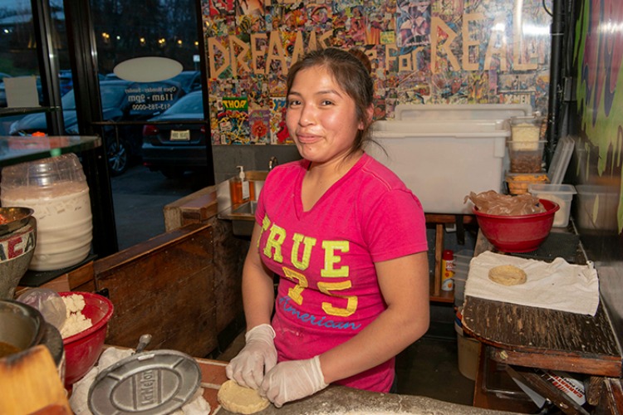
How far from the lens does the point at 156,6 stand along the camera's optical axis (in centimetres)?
449

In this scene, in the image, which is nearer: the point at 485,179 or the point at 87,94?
the point at 485,179

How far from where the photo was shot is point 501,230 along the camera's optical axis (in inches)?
87.1

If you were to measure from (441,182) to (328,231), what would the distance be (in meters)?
1.68

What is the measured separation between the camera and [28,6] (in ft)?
15.0

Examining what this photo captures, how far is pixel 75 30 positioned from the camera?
457 cm

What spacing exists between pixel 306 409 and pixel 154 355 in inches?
16.5

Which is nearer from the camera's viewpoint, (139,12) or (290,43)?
(290,43)

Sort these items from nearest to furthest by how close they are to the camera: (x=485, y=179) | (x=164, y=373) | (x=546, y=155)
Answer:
1. (x=164, y=373)
2. (x=485, y=179)
3. (x=546, y=155)

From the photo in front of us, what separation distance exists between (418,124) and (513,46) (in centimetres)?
101

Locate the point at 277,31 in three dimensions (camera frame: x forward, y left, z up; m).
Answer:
(3.90, 0.26, 1.33)

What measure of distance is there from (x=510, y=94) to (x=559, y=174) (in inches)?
35.1

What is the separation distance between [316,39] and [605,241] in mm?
2641

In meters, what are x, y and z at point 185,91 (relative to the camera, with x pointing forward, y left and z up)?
(4.53, 1.10, 1.01)

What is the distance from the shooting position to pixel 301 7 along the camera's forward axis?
3799 millimetres

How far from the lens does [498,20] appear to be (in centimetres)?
340

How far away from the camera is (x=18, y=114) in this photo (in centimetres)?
114

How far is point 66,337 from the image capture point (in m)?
1.24

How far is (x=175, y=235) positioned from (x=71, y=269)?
1.07 metres

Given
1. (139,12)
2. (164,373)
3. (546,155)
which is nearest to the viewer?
(164,373)

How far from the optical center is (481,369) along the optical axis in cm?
199

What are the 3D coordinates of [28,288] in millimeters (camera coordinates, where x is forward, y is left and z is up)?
(1803, 983, -282)

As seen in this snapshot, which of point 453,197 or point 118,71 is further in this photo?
point 118,71
